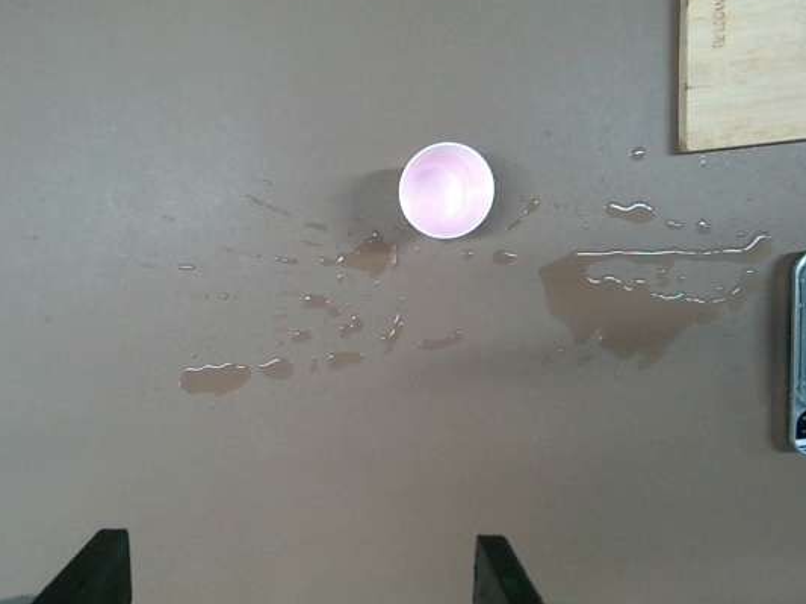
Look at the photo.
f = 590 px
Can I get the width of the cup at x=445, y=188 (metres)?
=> ~0.079 m.
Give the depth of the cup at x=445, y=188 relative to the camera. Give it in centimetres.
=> ~50.0 cm.
